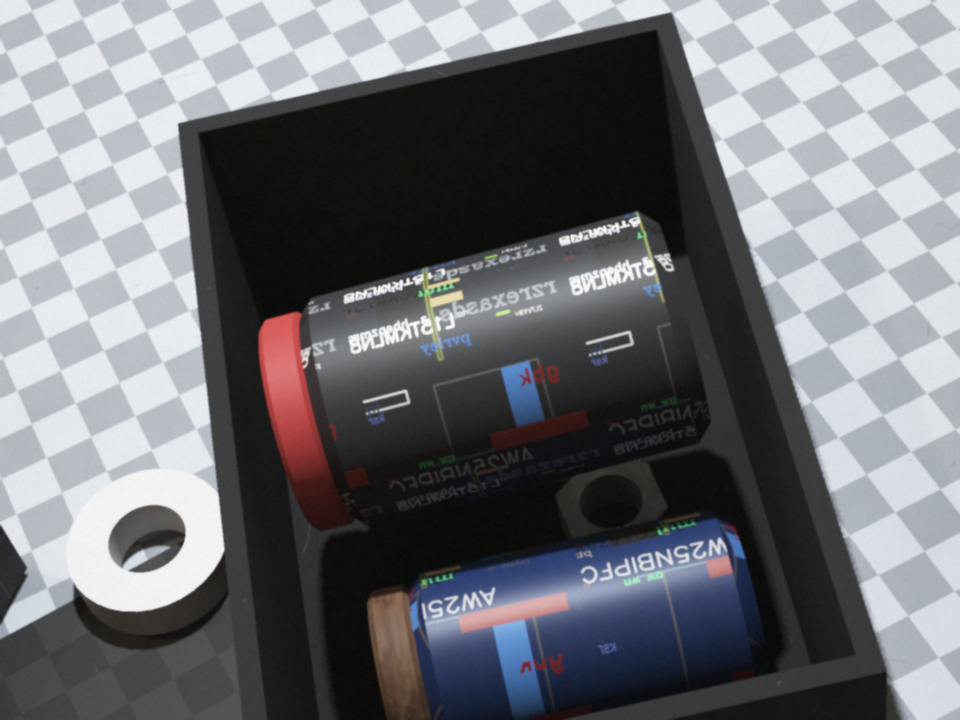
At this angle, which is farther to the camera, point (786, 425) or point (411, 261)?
point (411, 261)

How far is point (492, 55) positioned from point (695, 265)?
5.05 inches

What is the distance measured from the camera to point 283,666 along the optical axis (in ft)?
2.401

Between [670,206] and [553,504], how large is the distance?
0.151 m

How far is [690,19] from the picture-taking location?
0.997 metres

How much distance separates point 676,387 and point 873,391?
0.553 ft

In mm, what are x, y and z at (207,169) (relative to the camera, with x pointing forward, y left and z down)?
(831, 108, -75)

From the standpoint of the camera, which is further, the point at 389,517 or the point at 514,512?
the point at 514,512

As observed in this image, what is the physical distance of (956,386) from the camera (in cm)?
85.2

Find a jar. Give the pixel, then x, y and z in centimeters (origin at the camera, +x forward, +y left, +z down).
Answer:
(571, 625), at (72.4, -3.1, 9.1)

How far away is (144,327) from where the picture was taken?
3.059 ft

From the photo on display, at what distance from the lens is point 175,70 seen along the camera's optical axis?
1027 mm

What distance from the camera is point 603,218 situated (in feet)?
2.977

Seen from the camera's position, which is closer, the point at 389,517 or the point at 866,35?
the point at 389,517

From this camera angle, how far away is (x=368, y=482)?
2.380 ft

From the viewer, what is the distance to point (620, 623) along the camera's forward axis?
0.723 m

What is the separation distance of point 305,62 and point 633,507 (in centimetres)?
31.0

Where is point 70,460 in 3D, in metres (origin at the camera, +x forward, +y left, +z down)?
(0.894, 0.174, 0.043)
